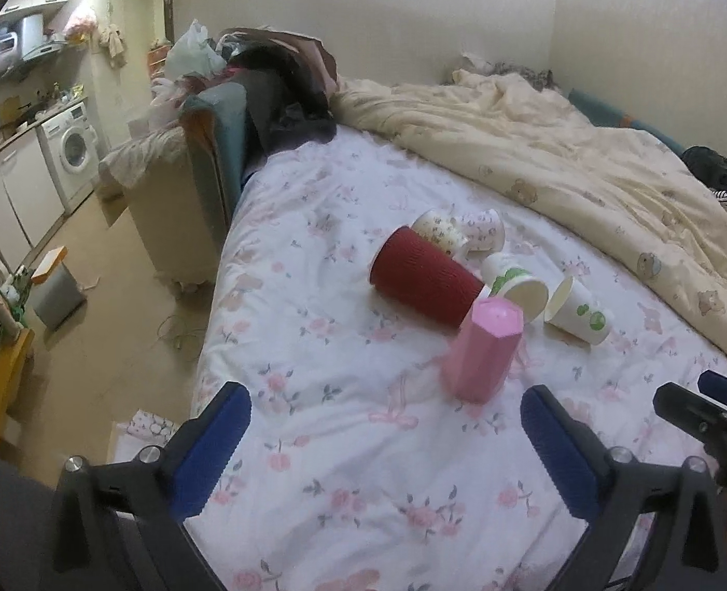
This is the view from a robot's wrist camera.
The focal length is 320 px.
How far is point <478, 179> beyond the floral bedsheet seen at <361, 459> as seen from the camera in mm?
=> 371 millimetres
Distance, point <436, 55> to the red ribbed cup seen at <427, 284> in mm?
=> 1539 millimetres
Which has the larger depth value, the pink cup seen at <482, 355> or the red ribbed cup seen at <427, 284>?
=> the red ribbed cup
Checking: how far is point <436, 55> from my camera right now in mm?
=> 1256 millimetres
Which is the closer of the two, point <452, 275> or point <479, 345>?
=> point <479, 345>
Does point <617, 311> sit beyond the 200 millimetres mark from the camera? Yes or no?
=> yes
